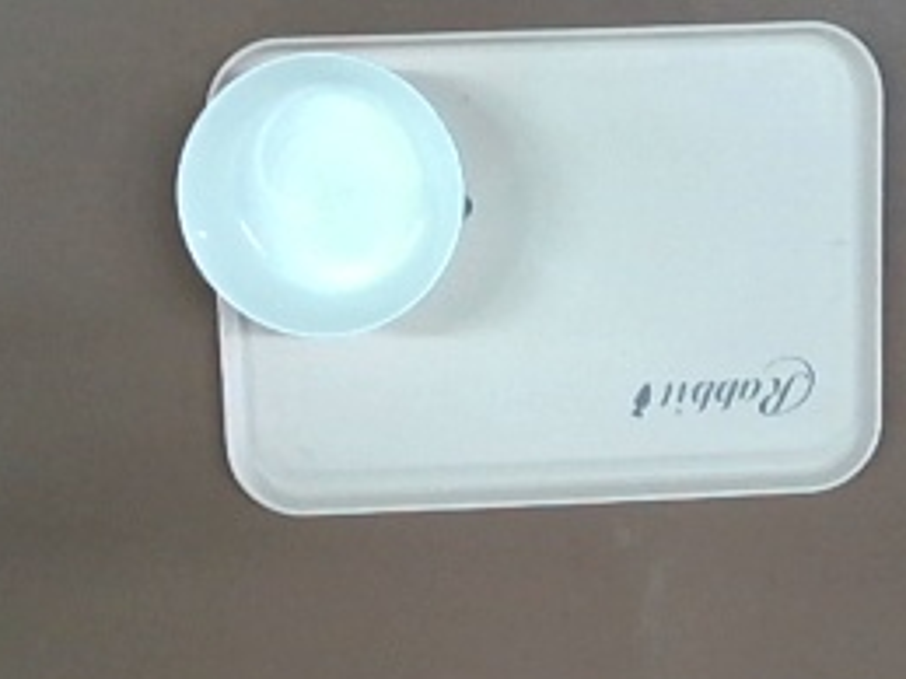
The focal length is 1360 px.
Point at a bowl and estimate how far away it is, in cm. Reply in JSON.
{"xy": [313, 197], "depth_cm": 60.3}
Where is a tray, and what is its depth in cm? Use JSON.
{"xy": [694, 260], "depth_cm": 63.0}
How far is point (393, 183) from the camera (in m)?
0.600
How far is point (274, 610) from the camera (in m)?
0.643
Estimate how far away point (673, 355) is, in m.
0.635
